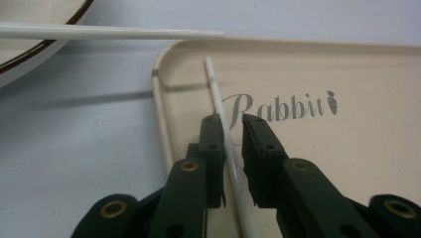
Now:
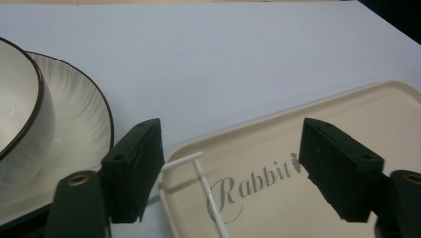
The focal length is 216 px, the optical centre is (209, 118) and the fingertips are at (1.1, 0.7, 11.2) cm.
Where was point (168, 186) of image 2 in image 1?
[166, 83]
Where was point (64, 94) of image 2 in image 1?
out of view
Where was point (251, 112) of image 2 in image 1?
[287, 36]
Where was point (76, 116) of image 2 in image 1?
out of view
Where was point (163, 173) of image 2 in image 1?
[162, 59]
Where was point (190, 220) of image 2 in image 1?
[187, 129]
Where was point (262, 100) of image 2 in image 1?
[303, 27]
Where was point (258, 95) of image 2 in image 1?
[299, 21]
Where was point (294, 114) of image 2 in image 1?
[341, 49]
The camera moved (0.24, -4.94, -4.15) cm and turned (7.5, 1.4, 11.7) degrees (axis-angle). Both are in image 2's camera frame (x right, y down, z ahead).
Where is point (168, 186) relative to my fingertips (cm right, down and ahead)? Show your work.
Same point in image 1: (166, 83)
Lens distortion: small
Without the rotation = (166, 83) rotated by (-7.5, -1.4, -11.7) degrees = (158, 121)
Shift in y = 121 - 186 = -65 px
Pixels from centre = 121 - 118 = 3 px
Depth = (focal length * move down - pixels from centre * move ahead) / shift = (216 * (-4.94) - 3 * (-4.15)) / (-65) = (-1067.04 - (-12.45)) / (-65) = -1054.59 / (-65) = 16.2 cm
Right of the camera = (x - centre x) * depth / focal length = (168 - 209) * 16.2 / 216 = -3.1 cm
Down from the camera = (y - centre y) * depth / focal length = (186 - 118) * 16.2 / 216 = 5.1 cm
From the fingertips = (right, down, depth) - fingertips = (-3.1, 5.1, 16.2) - (1.1, 0.7, 11.2) = (-4.2, 4.4, 5.0) cm
Is that point where the fingertips would close? no
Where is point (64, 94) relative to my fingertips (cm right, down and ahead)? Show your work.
Same point in image 1: out of view, so can't triangulate
Estimated depth ≈ 17.6 cm
Right of the camera ≈ -12.0 cm
Down from the camera ≈ -2.0 cm
From the fingertips = (right, down, depth) - fingertips = (-12.0, -2.0, 17.6) - (1.1, 0.7, 11.2) = (-13.1, -2.7, 6.4) cm
Is that point where the fingertips would close? no
